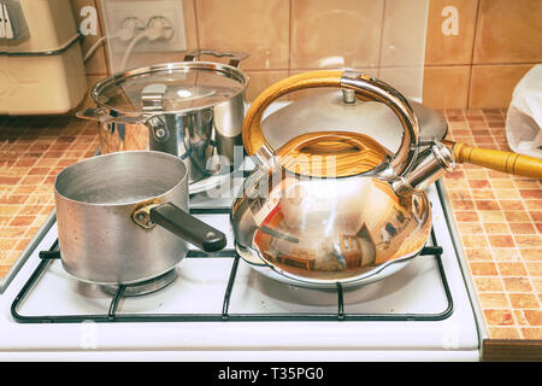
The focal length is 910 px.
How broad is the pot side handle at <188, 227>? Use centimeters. about 2.6 cm
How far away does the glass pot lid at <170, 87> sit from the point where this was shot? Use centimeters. about 132.3 cm
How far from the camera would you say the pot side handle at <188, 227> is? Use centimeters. about 98.8 cm
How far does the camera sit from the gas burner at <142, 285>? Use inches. about 43.7 in
